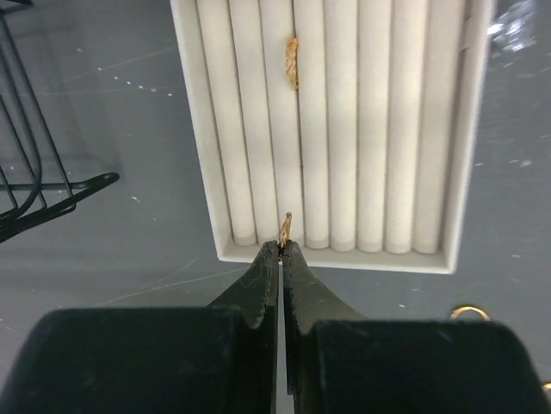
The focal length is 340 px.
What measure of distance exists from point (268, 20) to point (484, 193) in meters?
0.144

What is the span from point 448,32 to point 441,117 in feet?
0.119

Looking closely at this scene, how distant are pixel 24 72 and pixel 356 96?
214 mm

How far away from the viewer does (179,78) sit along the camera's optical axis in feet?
0.642

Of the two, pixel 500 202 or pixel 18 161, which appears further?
pixel 18 161

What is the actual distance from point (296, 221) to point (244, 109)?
6.9cm

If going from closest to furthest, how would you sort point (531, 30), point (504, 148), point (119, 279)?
point (531, 30), point (504, 148), point (119, 279)

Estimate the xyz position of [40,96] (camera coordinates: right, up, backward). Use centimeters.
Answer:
(-16.0, 7.4, -22.3)

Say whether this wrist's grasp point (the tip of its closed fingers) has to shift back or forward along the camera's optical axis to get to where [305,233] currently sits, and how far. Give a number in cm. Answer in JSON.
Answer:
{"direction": "forward", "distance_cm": 5.4}

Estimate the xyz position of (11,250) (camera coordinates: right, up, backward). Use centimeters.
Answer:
(-23.7, -3.8, -29.4)

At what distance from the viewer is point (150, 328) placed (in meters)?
0.033

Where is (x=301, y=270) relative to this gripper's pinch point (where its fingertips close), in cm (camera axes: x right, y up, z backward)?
(0.6, -0.1, 4.1)

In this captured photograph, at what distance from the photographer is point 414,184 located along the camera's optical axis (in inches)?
6.83

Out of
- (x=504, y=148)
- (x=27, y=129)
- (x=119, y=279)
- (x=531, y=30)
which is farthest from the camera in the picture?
(x=119, y=279)

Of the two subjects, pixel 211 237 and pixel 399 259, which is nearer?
pixel 399 259

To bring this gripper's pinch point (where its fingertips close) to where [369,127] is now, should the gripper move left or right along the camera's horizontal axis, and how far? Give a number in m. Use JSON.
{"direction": "right", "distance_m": 0.044}

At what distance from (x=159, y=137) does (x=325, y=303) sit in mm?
173

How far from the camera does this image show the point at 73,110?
0.727ft

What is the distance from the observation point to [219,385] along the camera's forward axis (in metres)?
0.032

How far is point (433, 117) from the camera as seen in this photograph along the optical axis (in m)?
0.159

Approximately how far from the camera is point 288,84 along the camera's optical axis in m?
0.169

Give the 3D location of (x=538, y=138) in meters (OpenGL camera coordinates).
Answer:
(0.128, 0.034, -0.165)

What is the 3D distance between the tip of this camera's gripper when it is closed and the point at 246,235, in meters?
0.063

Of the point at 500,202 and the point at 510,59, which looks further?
the point at 500,202

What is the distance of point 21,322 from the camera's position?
33.6 centimetres

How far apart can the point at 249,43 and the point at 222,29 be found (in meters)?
0.015

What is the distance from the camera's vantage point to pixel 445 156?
0.540ft
